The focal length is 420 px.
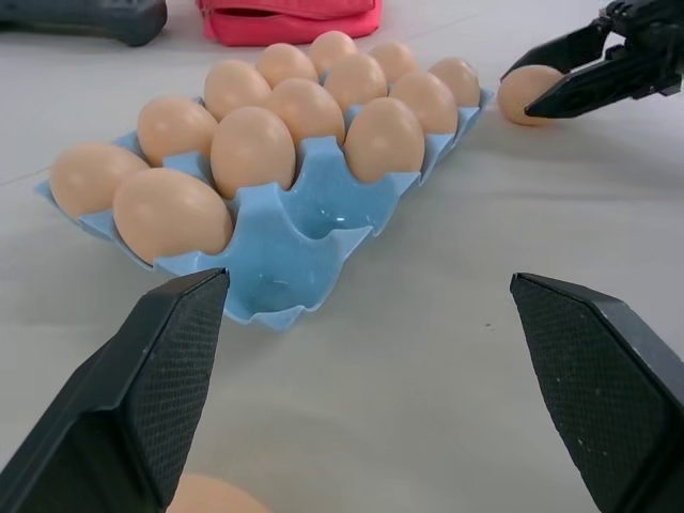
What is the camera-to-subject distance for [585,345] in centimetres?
7.4

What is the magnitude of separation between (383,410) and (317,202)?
9.9 centimetres

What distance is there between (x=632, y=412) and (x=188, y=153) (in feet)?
0.627

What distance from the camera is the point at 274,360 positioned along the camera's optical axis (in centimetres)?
15.5

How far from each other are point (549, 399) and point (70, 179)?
18.5 cm

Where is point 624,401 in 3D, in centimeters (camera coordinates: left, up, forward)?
(-4.3, -2.2, 6.4)

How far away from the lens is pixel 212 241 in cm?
16.3

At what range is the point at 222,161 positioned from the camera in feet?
0.615

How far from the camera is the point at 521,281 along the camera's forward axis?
0.100 meters

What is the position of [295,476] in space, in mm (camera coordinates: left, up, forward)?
(14, -64, 124)

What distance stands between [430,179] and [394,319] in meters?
0.109

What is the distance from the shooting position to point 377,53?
0.912 ft

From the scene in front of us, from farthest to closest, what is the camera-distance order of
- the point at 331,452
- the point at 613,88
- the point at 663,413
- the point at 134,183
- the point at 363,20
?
the point at 363,20 > the point at 613,88 > the point at 134,183 > the point at 331,452 > the point at 663,413

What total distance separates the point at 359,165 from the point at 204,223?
3.10 inches

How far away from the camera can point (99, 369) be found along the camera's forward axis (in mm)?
61

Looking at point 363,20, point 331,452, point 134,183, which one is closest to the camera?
point 331,452

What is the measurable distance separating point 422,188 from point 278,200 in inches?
3.96

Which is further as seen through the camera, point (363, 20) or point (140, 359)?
point (363, 20)

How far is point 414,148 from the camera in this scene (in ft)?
0.647

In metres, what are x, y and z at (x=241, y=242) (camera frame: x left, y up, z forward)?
(0.040, 0.007, 0.168)

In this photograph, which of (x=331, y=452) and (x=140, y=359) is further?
(x=331, y=452)

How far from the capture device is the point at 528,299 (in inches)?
3.80

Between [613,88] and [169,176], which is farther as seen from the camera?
[613,88]
